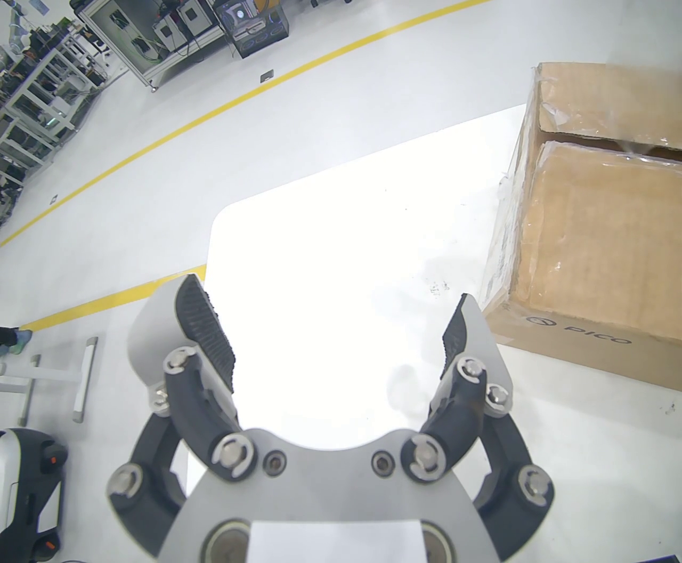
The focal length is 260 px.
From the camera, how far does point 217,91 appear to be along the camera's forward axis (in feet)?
6.821

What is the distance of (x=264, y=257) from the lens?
0.467 metres

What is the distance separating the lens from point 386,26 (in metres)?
1.657

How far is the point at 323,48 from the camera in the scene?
1.792 m

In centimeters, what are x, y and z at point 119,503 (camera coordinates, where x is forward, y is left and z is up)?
(6.1, 5.6, -5.8)

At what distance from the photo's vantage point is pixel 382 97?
140.7 cm

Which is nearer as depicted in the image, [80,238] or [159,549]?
[159,549]

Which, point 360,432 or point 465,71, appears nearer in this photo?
point 360,432

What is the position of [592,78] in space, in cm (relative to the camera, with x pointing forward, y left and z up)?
(19.2, -22.7, 18.0)

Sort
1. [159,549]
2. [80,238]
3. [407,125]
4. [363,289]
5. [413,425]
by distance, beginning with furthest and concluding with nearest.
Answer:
[80,238] > [407,125] > [363,289] > [413,425] > [159,549]

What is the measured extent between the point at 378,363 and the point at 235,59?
3.012m

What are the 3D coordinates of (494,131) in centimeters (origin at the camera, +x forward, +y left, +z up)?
(39.4, -26.3, 24.6)

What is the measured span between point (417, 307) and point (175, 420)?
0.317 metres

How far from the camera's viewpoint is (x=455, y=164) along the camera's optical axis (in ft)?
1.310

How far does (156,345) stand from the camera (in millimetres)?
89

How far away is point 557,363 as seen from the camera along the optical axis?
27.1cm

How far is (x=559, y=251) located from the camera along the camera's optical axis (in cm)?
16.1

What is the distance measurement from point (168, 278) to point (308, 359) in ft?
4.692

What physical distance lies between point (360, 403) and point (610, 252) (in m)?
0.284

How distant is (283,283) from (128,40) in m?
3.566

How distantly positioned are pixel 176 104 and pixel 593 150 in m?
3.114

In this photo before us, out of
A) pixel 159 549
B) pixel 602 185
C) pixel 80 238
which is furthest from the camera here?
pixel 80 238

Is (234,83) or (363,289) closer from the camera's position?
(363,289)
